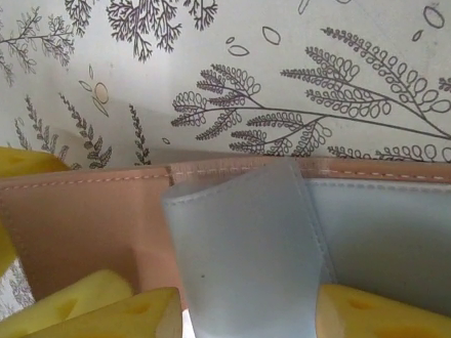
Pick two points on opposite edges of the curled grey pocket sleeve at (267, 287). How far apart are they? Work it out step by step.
True span ≈ 3.3 cm
Edges: (189, 306), (320, 275)
Apparent span = √((320 − 189)² + (306 − 275)²) = 135 px
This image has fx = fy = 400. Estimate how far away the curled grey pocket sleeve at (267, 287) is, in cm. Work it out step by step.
Distance from the camera = focal length × true span ÷ apparent span = 400 × 3.3 ÷ 135 = 9.8 cm
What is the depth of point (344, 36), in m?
0.081
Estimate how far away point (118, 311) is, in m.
0.077
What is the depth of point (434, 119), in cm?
7.5
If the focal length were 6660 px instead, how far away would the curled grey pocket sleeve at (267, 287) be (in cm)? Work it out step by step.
Distance from the camera = focal length × true span ÷ apparent span = 6660 × 3.3 ÷ 135 = 162.8 cm
